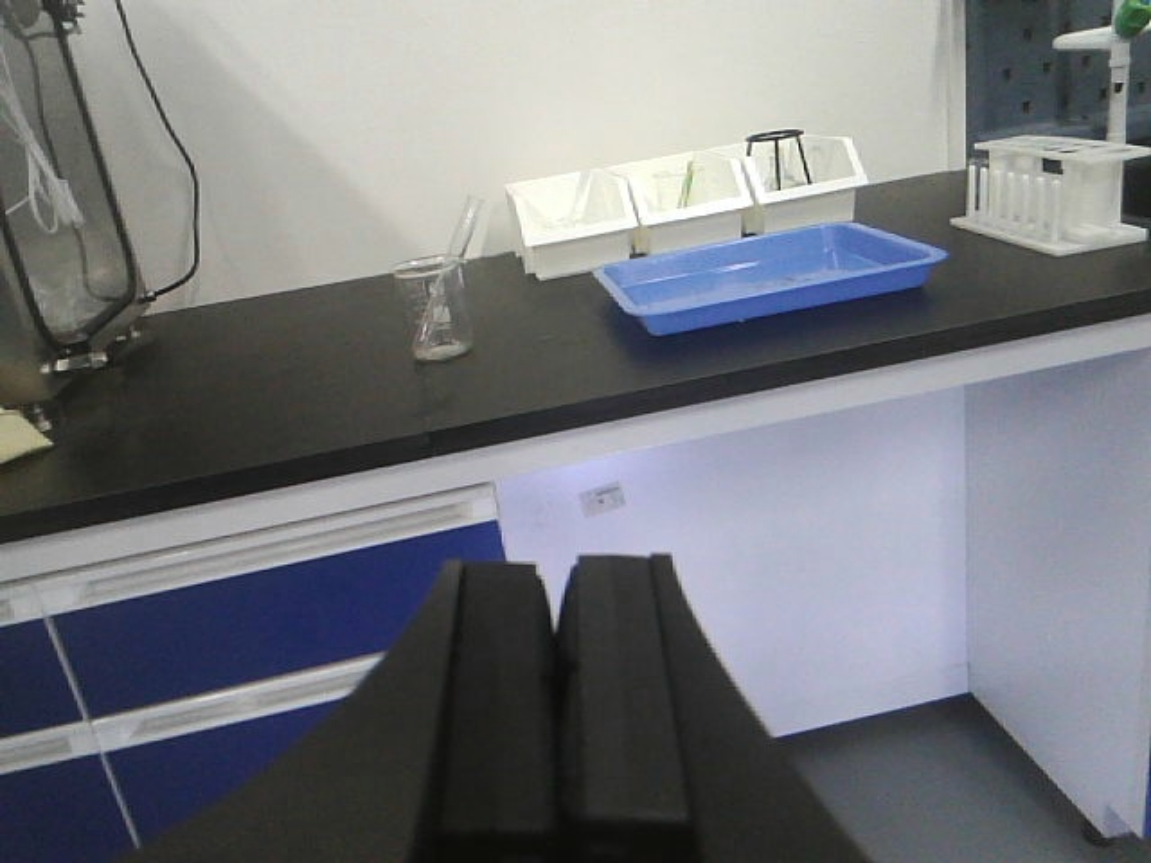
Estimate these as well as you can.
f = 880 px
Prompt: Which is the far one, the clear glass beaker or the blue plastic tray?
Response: the blue plastic tray

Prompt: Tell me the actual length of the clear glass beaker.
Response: 0.114 m

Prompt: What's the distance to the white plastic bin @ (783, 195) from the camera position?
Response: 1.182 m

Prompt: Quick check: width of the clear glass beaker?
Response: 0.061 m

